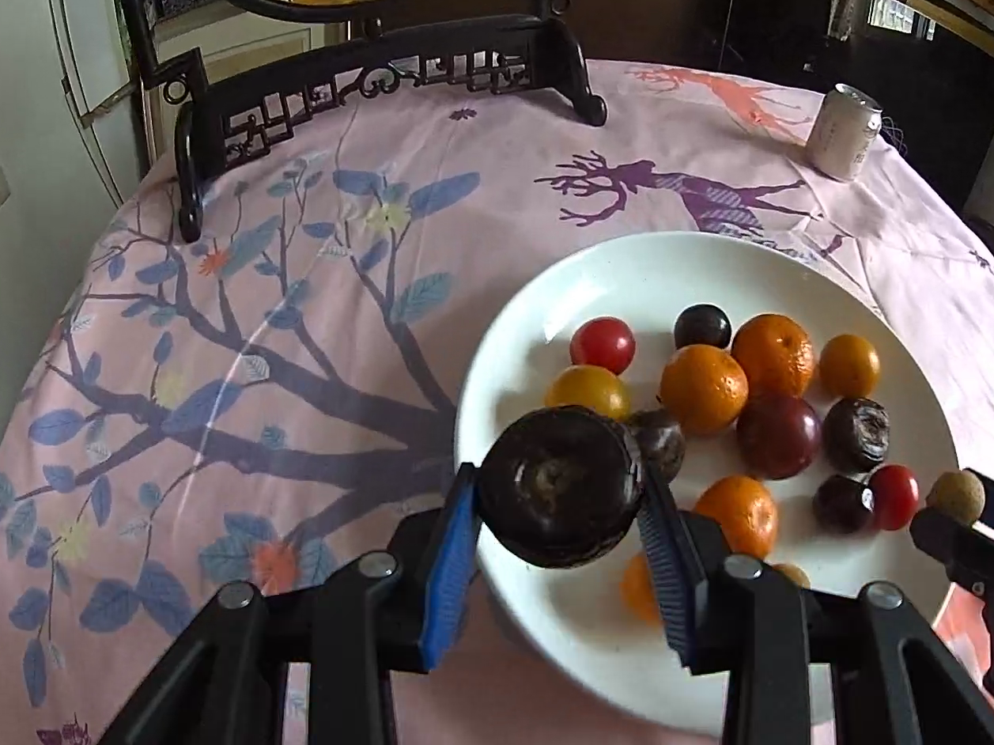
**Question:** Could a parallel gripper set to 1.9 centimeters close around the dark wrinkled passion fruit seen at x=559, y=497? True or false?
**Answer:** False

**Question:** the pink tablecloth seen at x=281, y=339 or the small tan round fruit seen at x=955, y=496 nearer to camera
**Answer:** The small tan round fruit

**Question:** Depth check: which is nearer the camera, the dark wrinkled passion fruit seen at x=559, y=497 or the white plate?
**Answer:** The dark wrinkled passion fruit

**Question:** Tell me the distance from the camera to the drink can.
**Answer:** 37.6 centimeters

